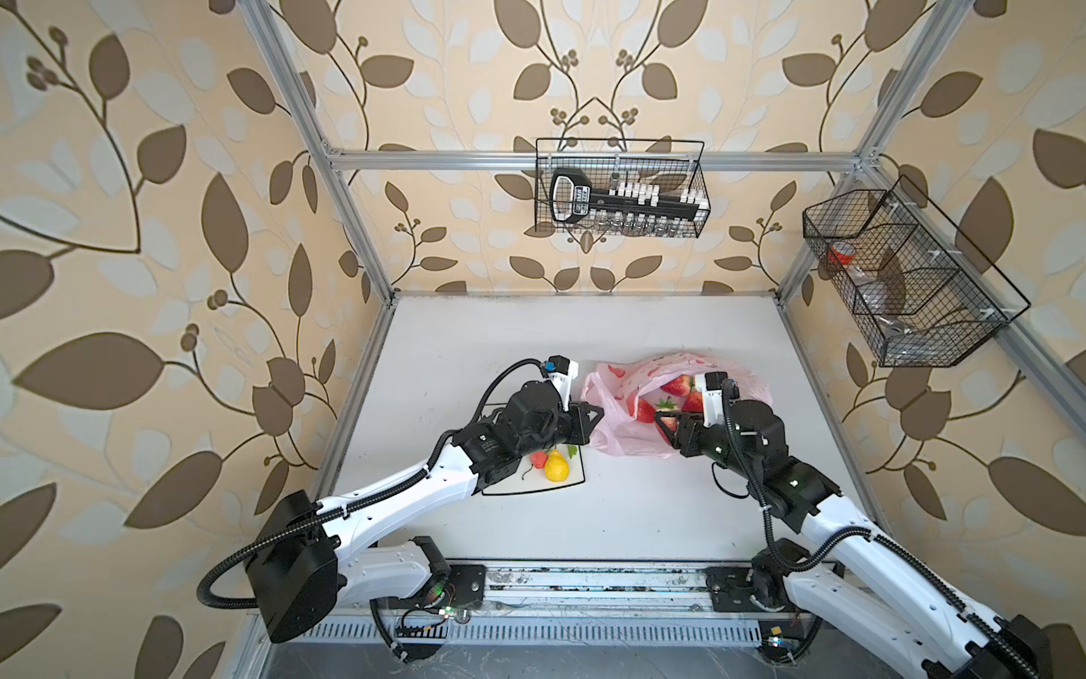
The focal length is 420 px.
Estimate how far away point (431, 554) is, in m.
0.665
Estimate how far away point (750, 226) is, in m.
1.092
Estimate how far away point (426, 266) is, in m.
1.198
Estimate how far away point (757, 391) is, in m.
0.660
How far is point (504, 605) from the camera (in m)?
0.734
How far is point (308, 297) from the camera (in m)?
0.915
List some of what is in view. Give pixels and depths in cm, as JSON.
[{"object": "black test tube rack", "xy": [625, 206], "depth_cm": 86.6}, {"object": "clear bottle red cap", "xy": [886, 303], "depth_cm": 81.3}]
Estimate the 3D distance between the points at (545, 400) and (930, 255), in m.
0.730
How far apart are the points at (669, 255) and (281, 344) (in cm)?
95.2
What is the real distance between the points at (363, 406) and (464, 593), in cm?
49.4
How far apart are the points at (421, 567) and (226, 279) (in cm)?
56.4
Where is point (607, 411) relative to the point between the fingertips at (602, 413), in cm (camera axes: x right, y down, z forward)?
0.9, -0.3, 0.9
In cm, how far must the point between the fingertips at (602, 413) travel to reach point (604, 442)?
5.1
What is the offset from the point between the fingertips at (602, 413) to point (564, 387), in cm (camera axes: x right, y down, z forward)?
-7.1, -5.4, -6.5
